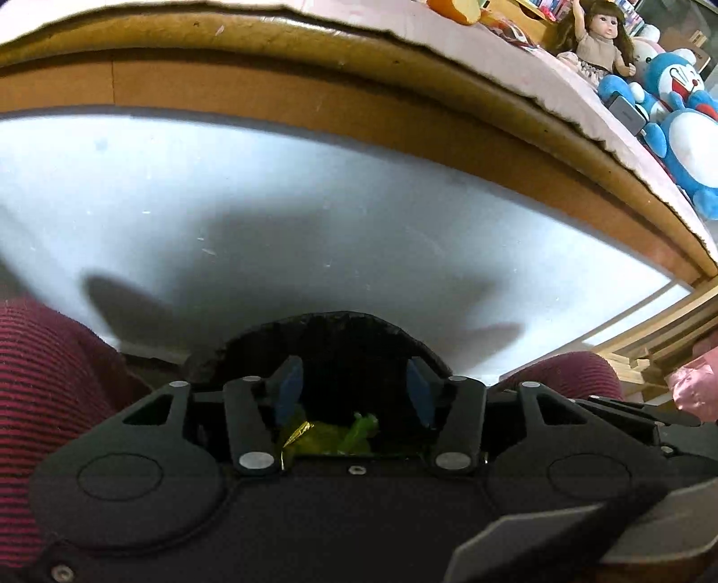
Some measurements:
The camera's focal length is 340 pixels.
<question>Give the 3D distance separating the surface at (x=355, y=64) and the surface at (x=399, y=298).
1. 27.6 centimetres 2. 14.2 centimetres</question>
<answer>1.</answer>
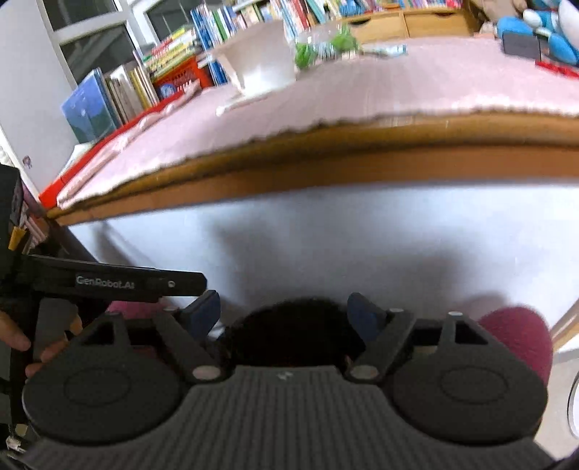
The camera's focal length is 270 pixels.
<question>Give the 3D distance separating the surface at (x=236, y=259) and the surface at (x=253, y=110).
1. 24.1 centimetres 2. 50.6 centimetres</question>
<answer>1.</answer>
